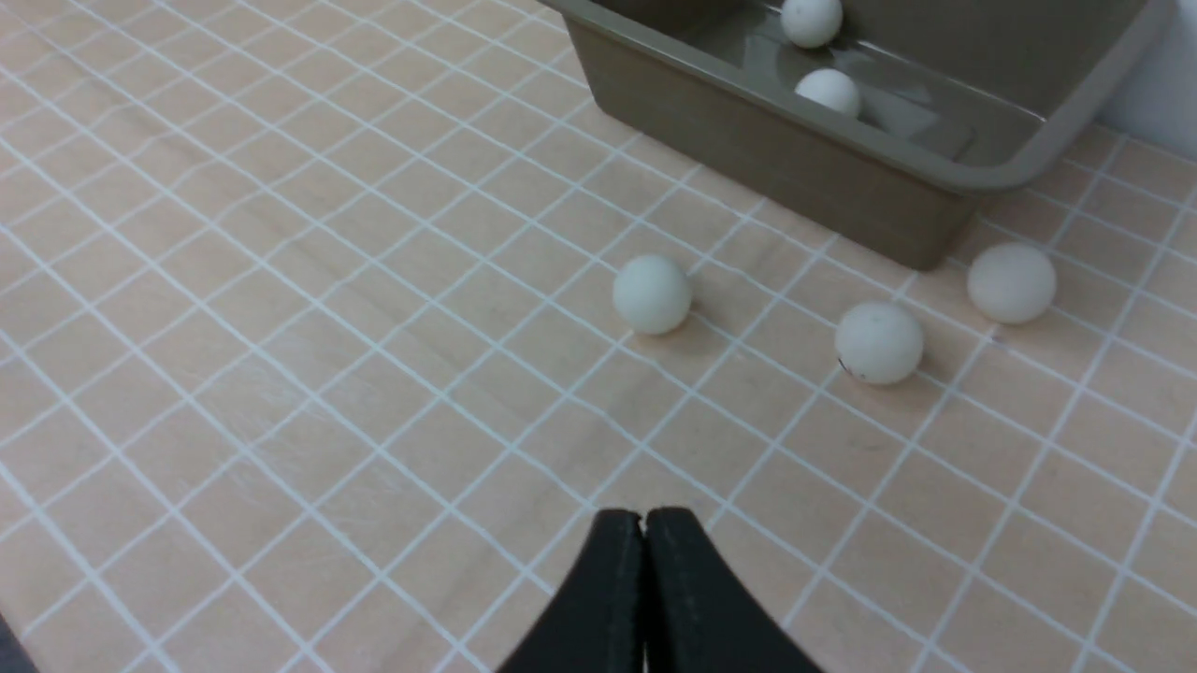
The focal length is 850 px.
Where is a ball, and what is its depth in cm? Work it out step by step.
Position in the image: (1012, 274)
Opposite edges: (1011, 243), (1011, 323)
Span in the image = 323 − 243 = 80 px
True span ≈ 3.9 cm
Distance = focal length × true span / span in the image = 850 × 3.9 / 80 = 41.4 cm
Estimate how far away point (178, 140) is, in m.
0.549
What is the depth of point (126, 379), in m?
0.431
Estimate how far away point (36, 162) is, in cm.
54.2
